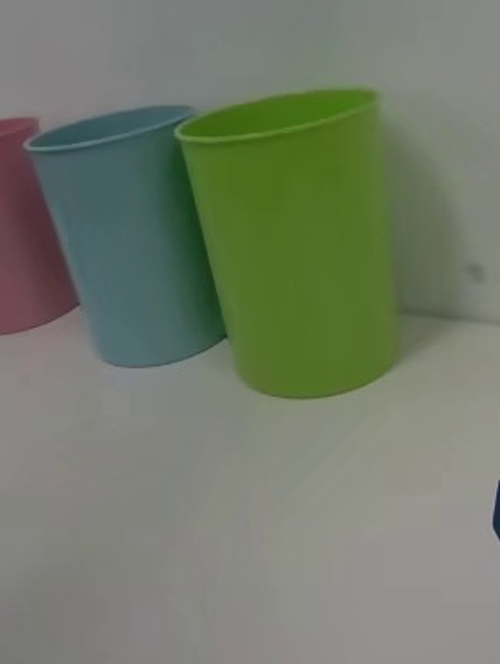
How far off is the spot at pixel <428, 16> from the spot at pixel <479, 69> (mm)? 54 millimeters
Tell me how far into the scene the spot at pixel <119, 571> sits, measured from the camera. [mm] 438 millimeters
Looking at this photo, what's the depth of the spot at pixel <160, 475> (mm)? 515 millimeters
